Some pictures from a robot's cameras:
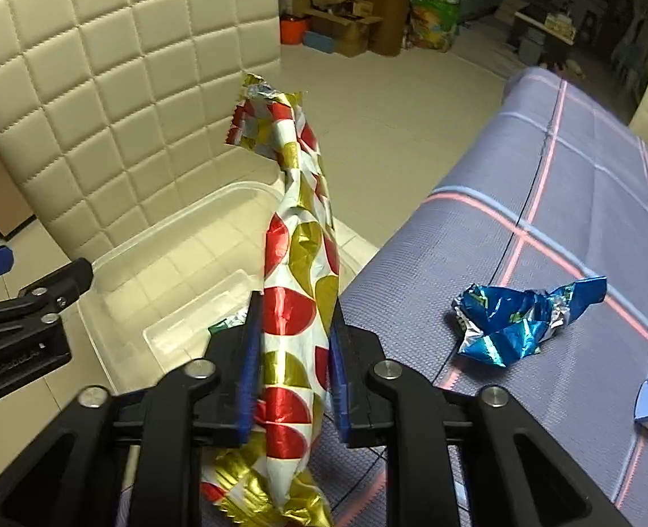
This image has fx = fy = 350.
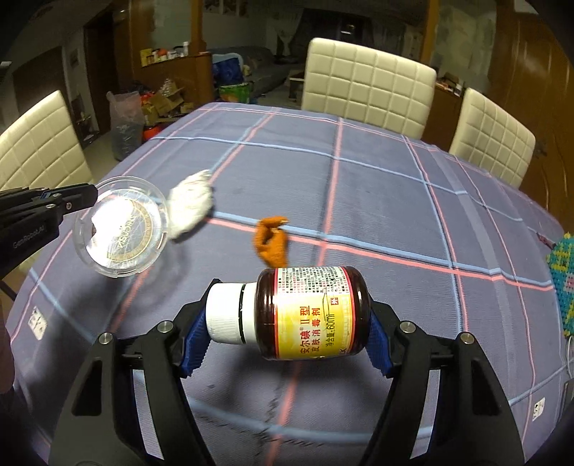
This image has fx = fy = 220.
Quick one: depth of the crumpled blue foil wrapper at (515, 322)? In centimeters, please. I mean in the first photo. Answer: Relative to the camera, the crumpled blue foil wrapper at (515, 322) sits at a depth of 14.7 centimeters.
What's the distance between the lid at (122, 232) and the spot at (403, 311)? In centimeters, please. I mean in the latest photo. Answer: The vector from the lid at (122, 232) to the spot at (403, 311) has a length of 24.5 centimeters.
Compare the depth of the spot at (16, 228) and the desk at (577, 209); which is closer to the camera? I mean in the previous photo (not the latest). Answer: Of the desk at (577, 209) and the spot at (16, 228), the one nearer the lens is the desk at (577, 209).
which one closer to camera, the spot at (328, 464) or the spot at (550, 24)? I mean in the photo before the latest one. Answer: In the depth comparison of the spot at (328, 464) and the spot at (550, 24), the closer one is the spot at (328, 464).
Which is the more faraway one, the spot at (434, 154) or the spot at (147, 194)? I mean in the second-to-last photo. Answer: Of the spot at (434, 154) and the spot at (147, 194), the one farther from the camera is the spot at (434, 154).
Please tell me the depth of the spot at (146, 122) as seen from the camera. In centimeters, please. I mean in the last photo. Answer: The camera sees the spot at (146, 122) at a depth of 176.4 centimeters.
